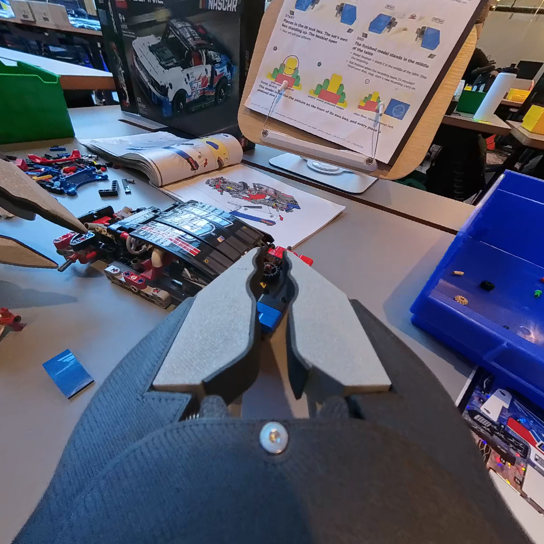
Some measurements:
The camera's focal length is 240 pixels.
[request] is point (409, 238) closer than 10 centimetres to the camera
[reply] no
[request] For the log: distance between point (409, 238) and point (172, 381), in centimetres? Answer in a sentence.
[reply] The Euclidean distance from point (409, 238) to point (172, 381) measures 39.5 centimetres.
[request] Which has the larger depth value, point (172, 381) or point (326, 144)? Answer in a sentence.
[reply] Between point (326, 144) and point (172, 381), the one that lies farther from the camera is point (326, 144).
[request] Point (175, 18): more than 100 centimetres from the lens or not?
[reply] no
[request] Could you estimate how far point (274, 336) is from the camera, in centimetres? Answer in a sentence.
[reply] The distance from the camera to point (274, 336) is 21.0 centimetres.
